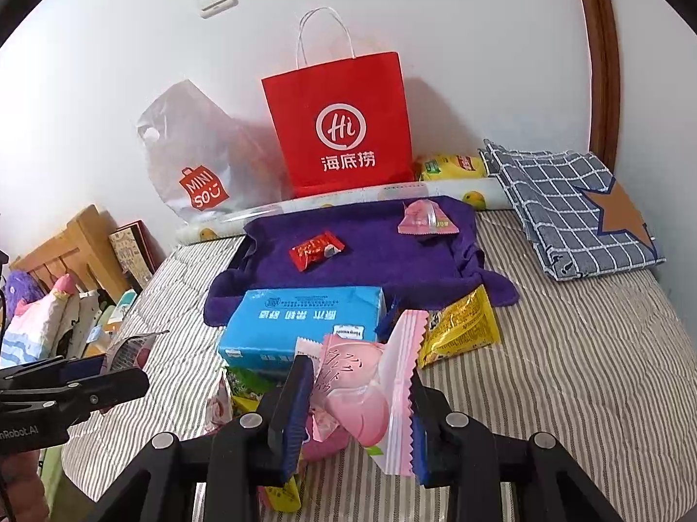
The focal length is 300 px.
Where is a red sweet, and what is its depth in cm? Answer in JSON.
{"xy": [323, 245], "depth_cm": 42.1}
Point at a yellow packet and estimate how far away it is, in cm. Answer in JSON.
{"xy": [467, 326], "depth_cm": 26.0}
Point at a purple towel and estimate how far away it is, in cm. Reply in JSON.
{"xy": [418, 282], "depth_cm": 31.6}
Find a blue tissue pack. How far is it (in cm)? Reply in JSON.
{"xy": [261, 333], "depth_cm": 27.0}
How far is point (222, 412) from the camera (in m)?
0.18
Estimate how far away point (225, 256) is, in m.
0.51
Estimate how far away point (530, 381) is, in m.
0.24
